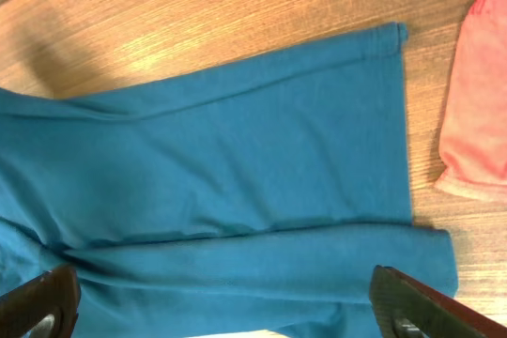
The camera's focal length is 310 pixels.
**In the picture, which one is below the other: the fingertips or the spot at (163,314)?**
the spot at (163,314)

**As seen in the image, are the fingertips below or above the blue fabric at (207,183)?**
below

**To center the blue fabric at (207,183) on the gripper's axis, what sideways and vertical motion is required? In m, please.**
left 0.028 m; down 0.090 m

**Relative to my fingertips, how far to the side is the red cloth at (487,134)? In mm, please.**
right 222 mm

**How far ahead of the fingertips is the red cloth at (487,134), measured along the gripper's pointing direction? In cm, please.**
18.0 cm

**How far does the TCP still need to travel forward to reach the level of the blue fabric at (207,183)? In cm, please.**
24.0 cm

